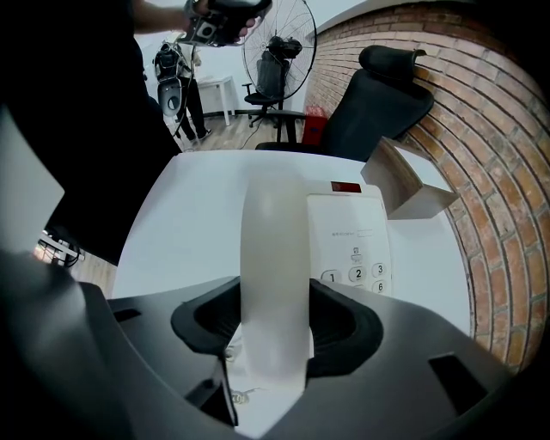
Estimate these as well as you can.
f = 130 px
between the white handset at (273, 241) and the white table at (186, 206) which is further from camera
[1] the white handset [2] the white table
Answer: 2
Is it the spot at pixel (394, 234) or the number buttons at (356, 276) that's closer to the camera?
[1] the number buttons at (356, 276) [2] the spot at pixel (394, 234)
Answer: 1
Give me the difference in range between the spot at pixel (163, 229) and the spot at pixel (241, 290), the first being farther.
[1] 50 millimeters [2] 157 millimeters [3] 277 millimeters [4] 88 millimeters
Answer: 4
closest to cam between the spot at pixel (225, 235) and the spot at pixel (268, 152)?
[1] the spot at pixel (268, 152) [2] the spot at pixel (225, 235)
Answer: 2
